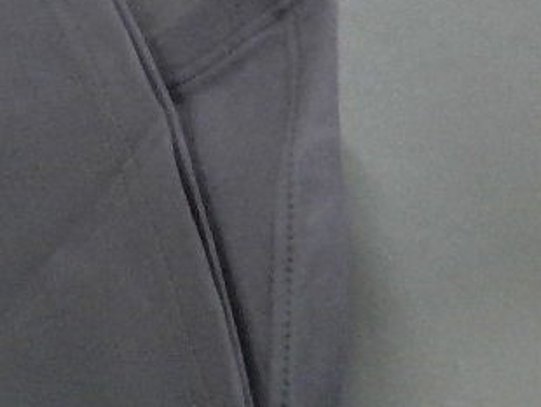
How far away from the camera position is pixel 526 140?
0.246 meters

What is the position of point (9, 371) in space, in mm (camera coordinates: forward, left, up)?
(232, 75, -48)

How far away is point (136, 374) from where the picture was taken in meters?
0.222

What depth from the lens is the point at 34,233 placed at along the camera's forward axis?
9.43 inches

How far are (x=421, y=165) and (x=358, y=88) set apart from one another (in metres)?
0.030

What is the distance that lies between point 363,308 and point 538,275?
5.1cm

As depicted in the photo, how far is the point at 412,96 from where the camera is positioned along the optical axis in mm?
248

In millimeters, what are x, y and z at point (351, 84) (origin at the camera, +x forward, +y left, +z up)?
(249, -25, 37)

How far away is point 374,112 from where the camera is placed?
0.814ft

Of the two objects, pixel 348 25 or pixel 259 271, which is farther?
pixel 348 25

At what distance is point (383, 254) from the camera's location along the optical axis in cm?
24.4

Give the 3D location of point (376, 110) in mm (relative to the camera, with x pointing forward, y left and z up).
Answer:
(248, -32, 28)

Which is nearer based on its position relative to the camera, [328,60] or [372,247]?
[328,60]

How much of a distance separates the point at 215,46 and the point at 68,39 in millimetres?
49

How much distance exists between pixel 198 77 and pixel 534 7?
0.106 meters

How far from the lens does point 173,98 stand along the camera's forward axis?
22.9 cm

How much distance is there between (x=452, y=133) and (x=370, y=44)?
0.037 metres

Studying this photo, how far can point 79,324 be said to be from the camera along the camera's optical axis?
230 mm

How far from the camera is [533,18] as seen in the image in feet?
0.819

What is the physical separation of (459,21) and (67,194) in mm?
131
